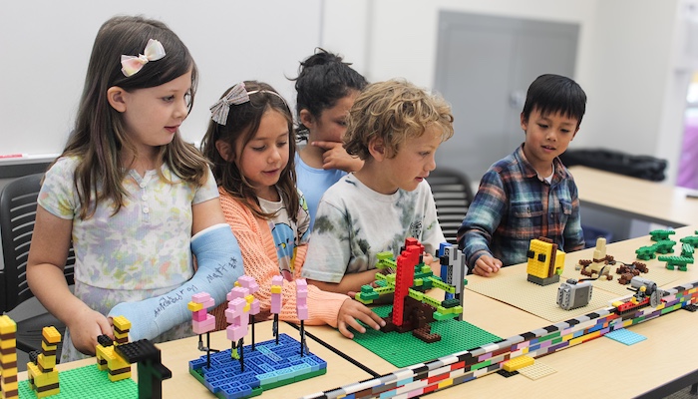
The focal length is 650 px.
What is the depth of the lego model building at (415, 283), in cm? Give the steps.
Edges: (354, 295), (463, 295)
Real size ~ 23.6 cm
Size in pixels = 463 - 354 = 109 px
Depth = focal length * real size / size in pixels = 650 * 23.6 / 109 = 140.7 cm
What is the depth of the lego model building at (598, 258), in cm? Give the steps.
Edges: (598, 237), (598, 279)
Real size ~ 12.1 cm
Size in pixels = 279 - 237 = 42 px
Depth = focal length * real size / size in pixels = 650 * 12.1 / 42 = 187.3 cm
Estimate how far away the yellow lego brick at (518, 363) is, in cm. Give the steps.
Edges: (502, 370), (533, 357)
Real size ~ 6.8 cm
Size in pixels = sqrt((533 - 502)**2 + (370 - 357)**2) = 34 px
Depth = focal length * real size / size in pixels = 650 * 6.8 / 34 = 130.0 cm
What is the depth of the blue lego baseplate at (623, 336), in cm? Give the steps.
Edges: (604, 335), (646, 338)
Real size ~ 9.9 cm
Size in pixels = sqrt((646 - 604)**2 + (338 - 335)**2) = 42 px
Depth = focal length * real size / size in pixels = 650 * 9.9 / 42 = 153.2 cm
